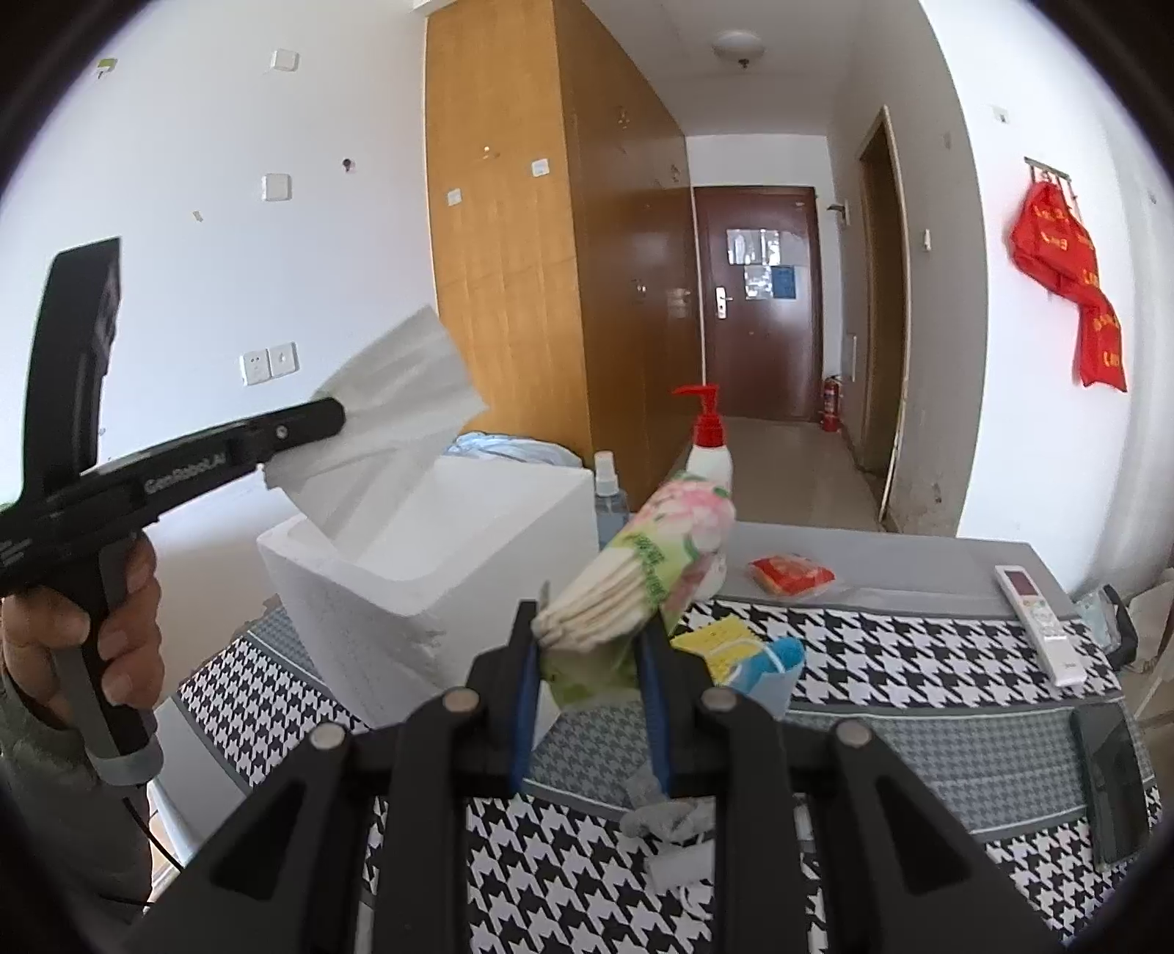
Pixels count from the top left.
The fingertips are eighteen centimetres off the tabletop.
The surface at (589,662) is nineteen centimetres above the tabletop.
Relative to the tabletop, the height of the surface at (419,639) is fifteen centimetres.
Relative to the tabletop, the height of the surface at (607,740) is zero centimetres.
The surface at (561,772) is zero centimetres above the tabletop.
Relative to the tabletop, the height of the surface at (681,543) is twenty-one centimetres.
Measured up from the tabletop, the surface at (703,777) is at nineteen centimetres.
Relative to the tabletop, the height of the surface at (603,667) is eighteen centimetres.
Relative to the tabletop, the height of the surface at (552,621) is twenty centimetres.
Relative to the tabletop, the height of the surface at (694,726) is twenty centimetres.
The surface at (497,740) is twenty centimetres above the tabletop.
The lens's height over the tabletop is twenty-seven centimetres.
